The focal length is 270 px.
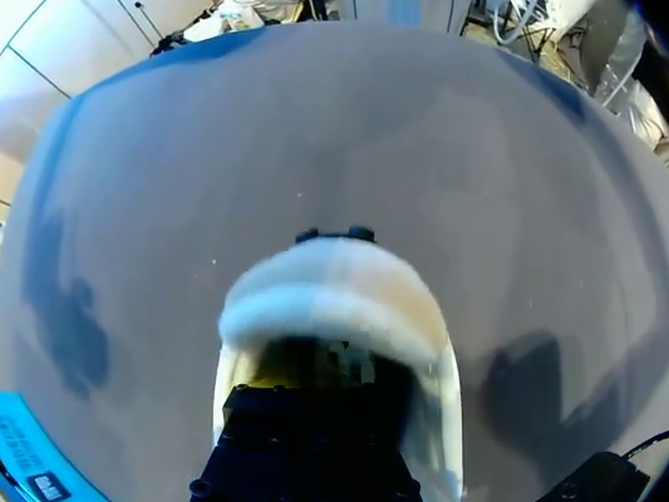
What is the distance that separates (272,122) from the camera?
0.653ft

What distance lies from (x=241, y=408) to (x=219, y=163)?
0.187 metres

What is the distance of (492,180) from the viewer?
17.2 cm

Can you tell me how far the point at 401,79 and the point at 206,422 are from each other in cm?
32.4

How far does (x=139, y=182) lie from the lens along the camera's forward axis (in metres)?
0.201

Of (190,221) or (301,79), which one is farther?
(301,79)

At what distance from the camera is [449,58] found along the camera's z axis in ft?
0.679

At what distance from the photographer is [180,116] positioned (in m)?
0.217

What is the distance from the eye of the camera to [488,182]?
171 millimetres

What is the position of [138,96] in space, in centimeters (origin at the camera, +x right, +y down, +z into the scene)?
(-26.0, -21.9, 24.3)

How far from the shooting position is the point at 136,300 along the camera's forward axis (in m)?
0.172

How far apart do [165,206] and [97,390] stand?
7.95 inches

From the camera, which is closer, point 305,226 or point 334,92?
point 305,226

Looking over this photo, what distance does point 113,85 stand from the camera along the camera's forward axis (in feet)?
0.888

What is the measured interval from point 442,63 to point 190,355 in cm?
34.6

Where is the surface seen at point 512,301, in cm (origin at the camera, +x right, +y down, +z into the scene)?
(12.3, 3.3, 15.0)

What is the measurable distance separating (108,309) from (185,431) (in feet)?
0.428

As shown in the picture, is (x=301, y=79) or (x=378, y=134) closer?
(x=378, y=134)

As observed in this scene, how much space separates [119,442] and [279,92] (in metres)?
0.373

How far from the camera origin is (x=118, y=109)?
0.244m

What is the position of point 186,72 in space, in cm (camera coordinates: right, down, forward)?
(-17.7, -22.8, 23.8)
